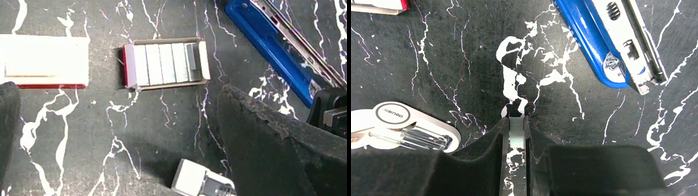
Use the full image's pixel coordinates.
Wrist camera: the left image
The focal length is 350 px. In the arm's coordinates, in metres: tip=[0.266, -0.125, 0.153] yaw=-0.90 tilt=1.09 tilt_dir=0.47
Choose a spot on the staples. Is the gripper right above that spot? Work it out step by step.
Staples: pixel (165, 63)
Where the gripper would land: (57, 102)
Error right in the picture ≈ 0.092 m
Error up in the picture ≈ 0.034 m
Picture right, in the arm's axes = (cos(yaw), sin(yaw)) = (cos(-0.90), sin(-0.90)) = (0.622, -0.783)
Picture up, in the arm's axes = (-sin(yaw), cos(yaw)) = (0.783, 0.622)
Move = error right × picture right + error up × picture up = 0.092 × (0.622, -0.783) + 0.034 × (0.783, 0.622) = (0.084, -0.051) m
Goal = tip + move = (0.266, -0.125) + (0.084, -0.051) = (0.350, -0.176) m
Distance to move = √(0.084² + (-0.051)²) = 0.098 m
Lined up (within 0.02 m)? 0.098 ≥ 0.02, so no
